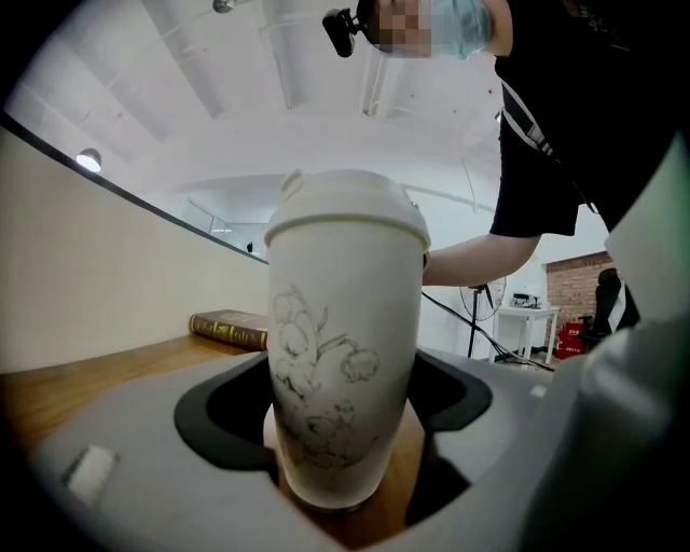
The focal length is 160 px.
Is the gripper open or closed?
The gripper is open, with its jaws on either side of a cup.
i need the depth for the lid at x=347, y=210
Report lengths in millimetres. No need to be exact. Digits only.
62
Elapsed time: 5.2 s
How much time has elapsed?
5.2 s
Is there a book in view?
Yes, there is.
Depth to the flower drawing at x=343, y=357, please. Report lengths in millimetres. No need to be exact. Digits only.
61
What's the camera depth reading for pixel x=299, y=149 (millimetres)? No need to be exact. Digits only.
1698
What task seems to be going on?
Someone seems to be using the gripper to grasp or place a white cup.
